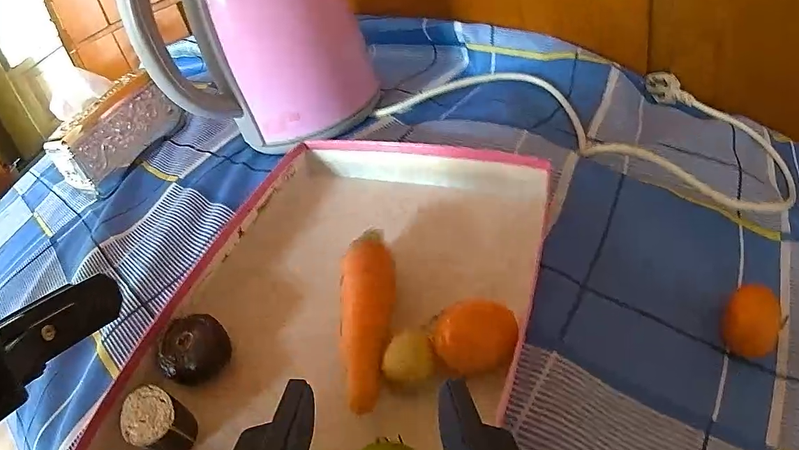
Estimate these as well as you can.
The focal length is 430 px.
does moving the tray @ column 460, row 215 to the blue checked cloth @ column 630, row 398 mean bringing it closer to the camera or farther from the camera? closer
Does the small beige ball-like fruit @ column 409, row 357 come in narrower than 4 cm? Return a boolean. true
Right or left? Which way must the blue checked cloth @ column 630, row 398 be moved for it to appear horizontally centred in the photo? left
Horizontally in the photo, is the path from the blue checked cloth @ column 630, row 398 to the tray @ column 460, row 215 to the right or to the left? left
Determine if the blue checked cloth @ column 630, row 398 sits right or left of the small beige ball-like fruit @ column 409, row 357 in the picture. right
